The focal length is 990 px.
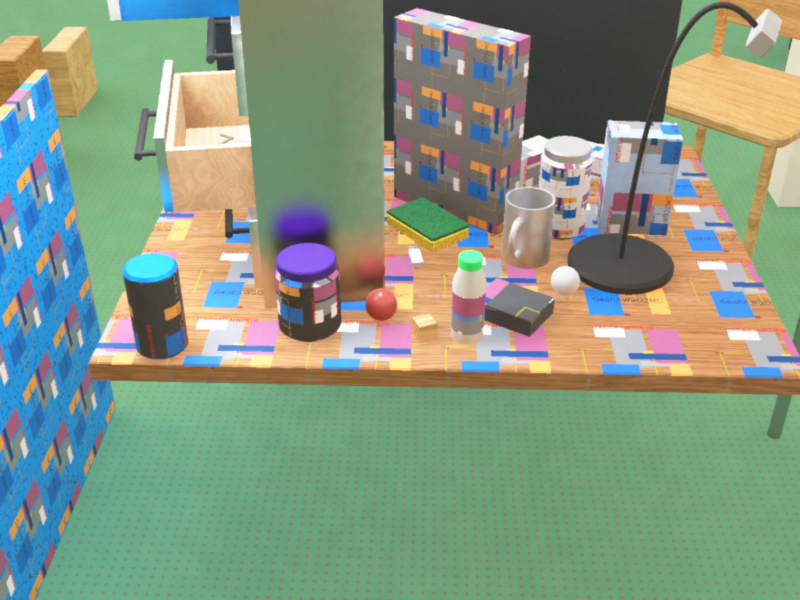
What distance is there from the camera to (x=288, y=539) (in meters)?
1.871

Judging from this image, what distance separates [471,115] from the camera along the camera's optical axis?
1.445 metres

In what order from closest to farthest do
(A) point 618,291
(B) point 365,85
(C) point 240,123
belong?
(B) point 365,85, (A) point 618,291, (C) point 240,123

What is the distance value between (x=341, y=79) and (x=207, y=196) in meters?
0.237

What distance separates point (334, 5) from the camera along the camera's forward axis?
3.726ft

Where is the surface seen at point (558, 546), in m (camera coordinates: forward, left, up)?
(1.859, -0.297, -0.463)

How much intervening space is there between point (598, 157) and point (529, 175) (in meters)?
0.132

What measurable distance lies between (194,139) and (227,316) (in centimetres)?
29.7

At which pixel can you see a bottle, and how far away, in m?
(468, 299), 1.241 m

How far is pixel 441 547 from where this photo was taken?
185.6 centimetres

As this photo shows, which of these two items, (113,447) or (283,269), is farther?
(113,447)

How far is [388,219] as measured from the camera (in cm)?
153.6

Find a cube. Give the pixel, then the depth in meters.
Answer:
[424,328], 1.272 meters

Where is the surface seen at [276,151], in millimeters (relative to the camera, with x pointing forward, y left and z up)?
(1224, 153, 183)

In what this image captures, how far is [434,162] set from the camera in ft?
5.023

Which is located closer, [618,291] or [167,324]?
[167,324]

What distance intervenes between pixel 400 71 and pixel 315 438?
90.6 centimetres

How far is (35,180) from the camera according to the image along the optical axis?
1.715 meters

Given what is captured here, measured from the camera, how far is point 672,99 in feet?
8.164
